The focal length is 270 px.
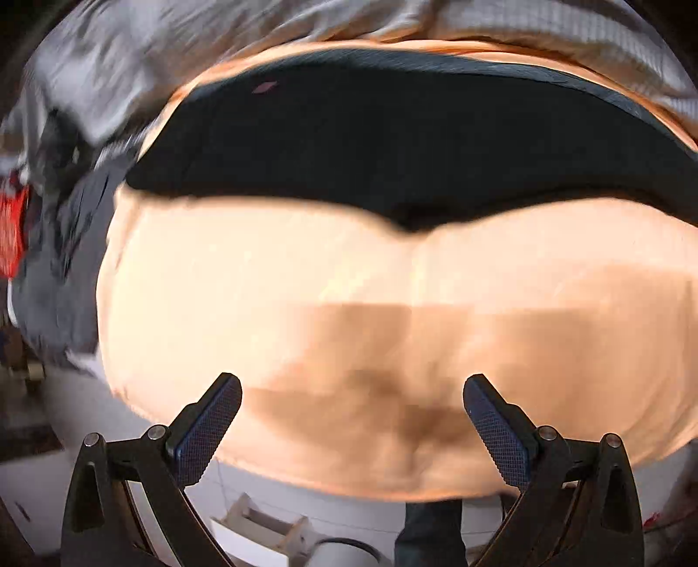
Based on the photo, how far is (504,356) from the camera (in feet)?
0.502

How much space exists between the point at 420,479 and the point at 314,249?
0.607 feet

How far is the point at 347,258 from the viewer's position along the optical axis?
0.576ft

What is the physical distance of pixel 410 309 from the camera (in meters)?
0.170

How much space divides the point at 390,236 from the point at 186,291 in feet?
0.557

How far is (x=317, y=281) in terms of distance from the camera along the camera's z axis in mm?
178

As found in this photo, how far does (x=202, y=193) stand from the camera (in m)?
0.198

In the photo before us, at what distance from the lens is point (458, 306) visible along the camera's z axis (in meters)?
0.166

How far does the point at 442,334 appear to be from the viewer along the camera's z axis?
0.544 feet

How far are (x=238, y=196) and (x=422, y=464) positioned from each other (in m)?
0.246

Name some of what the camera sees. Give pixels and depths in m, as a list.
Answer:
- peach sheet (349, 284): 0.175 m
- black pants (392, 144): 0.161 m

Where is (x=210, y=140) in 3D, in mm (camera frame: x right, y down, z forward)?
(-131, -149, 198)

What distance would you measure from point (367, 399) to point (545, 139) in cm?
23.4

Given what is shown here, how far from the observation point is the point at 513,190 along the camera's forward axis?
0.145 meters

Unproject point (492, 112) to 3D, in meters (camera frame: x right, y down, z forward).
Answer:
(0.109, -0.140, 0.146)
